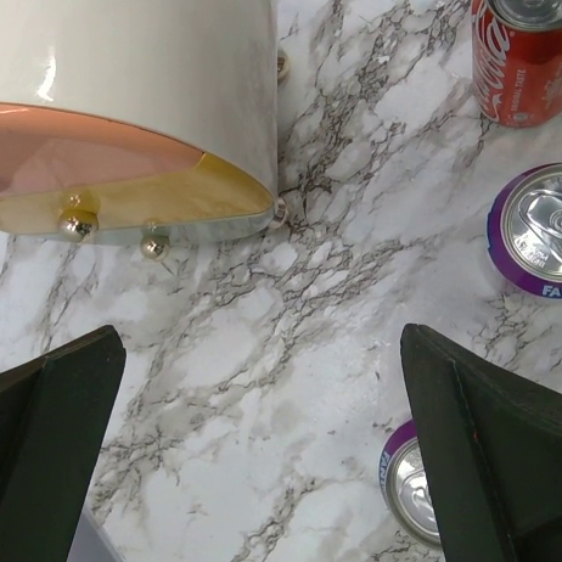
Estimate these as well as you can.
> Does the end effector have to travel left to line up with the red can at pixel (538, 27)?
no
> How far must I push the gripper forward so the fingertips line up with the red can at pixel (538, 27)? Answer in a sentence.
The forward offset of the red can at pixel (538, 27) from the gripper's fingertips along the gripper's pointing direction is 0.152 meters.
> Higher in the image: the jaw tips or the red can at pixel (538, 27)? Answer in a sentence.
The red can at pixel (538, 27) is higher in the image.
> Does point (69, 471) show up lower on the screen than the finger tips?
Yes.
